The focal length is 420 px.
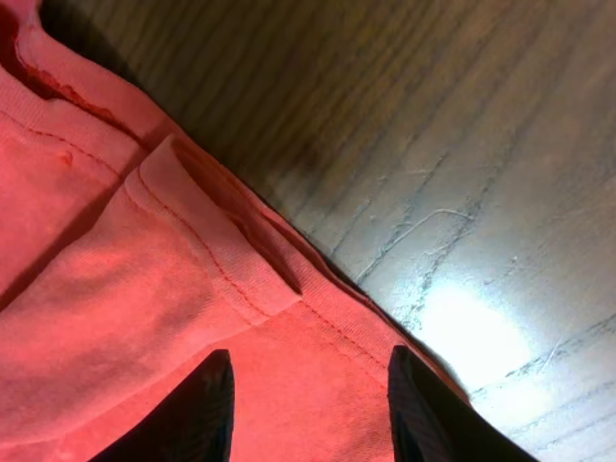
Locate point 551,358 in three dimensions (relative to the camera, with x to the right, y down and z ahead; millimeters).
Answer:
(84, 44, 143)

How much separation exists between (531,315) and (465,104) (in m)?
0.073

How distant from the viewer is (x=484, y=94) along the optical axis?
11.5 cm

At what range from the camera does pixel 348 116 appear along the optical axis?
0.393 feet

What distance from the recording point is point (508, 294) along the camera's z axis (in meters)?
0.136

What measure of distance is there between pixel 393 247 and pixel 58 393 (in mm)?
135

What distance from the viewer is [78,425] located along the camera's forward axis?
0.525ft

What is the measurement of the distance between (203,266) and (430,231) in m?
0.072

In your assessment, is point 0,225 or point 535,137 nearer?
point 535,137

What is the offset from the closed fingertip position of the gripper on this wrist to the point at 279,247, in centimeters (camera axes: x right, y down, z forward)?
(-0.9, -2.9, 3.8)

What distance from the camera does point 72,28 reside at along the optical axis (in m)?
0.116

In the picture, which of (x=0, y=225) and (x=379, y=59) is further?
(x=0, y=225)

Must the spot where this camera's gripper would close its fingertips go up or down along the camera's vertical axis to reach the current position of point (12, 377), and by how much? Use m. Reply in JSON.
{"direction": "down", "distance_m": 0.020}

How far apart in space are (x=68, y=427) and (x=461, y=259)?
0.159 meters

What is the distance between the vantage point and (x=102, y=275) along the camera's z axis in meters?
0.136

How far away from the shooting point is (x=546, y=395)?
0.148 meters

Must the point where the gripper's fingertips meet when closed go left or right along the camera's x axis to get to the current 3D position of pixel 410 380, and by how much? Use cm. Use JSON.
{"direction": "right", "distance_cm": 1.9}

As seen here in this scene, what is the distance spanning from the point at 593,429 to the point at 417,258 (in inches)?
3.81

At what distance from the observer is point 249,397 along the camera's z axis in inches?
6.15

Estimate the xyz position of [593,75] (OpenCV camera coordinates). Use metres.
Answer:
(0.078, -0.042, 0.112)

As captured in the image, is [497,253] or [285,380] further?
[285,380]

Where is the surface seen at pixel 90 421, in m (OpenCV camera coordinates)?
(-0.087, 0.076, 0.165)

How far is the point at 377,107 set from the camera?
0.118 m

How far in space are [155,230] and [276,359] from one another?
62mm

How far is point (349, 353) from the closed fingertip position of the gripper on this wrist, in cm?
5.5
